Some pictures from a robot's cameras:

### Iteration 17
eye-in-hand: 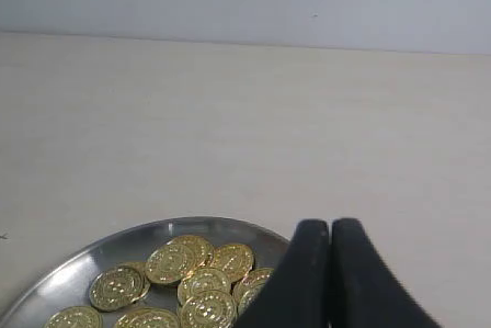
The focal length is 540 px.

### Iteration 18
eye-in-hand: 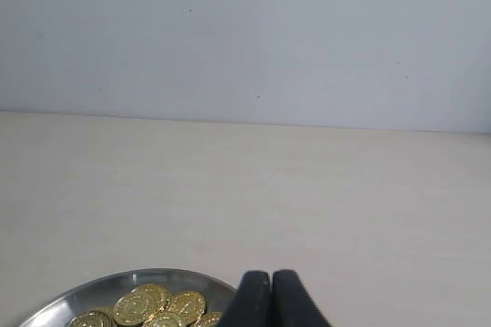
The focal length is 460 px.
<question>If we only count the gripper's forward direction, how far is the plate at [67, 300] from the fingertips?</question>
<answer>roughly 22.0cm</answer>
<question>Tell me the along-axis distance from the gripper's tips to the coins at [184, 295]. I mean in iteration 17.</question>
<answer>roughly 18.7cm</answer>
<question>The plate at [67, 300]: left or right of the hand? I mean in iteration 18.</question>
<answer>left</answer>
